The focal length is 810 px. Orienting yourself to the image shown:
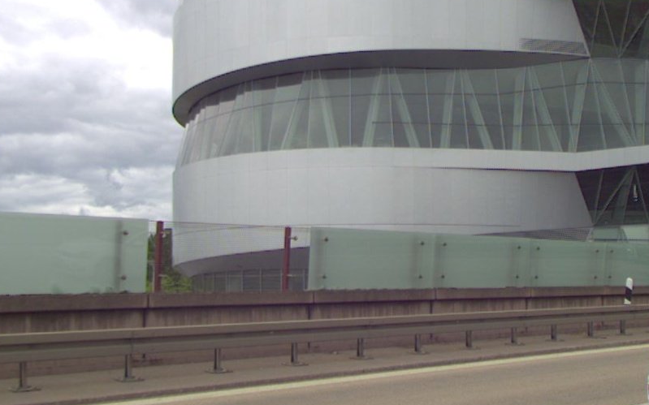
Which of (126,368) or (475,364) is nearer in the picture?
(126,368)

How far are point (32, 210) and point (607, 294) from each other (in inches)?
540

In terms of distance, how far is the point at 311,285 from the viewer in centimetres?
1332

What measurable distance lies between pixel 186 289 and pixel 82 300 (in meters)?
1.67

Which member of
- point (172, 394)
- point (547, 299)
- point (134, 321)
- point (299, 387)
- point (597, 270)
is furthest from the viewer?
point (597, 270)

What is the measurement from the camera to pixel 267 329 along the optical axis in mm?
11037

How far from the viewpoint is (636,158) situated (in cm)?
6706

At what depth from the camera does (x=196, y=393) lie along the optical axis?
9.27 metres

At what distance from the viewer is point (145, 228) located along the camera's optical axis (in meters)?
11.3

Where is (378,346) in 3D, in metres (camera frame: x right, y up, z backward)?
(0.94, -2.43, -14.02)

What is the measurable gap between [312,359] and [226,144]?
56182mm

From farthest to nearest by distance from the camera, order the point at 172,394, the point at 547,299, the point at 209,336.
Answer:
the point at 547,299 > the point at 209,336 > the point at 172,394

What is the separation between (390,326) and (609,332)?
7121 mm

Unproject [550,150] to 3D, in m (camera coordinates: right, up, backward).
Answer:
(18.09, 3.99, -65.22)

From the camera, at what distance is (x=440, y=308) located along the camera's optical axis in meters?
15.2

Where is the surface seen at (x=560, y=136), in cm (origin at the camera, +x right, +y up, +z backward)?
(1909, 507, -6586)

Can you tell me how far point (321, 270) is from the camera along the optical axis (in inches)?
526

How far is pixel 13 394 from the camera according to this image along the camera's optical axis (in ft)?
28.5

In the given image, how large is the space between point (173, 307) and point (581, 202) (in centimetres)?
6029

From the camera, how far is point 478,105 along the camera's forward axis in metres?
65.5

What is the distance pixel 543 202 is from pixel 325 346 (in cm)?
5535

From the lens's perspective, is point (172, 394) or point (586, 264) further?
point (586, 264)

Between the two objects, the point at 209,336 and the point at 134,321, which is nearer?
the point at 209,336
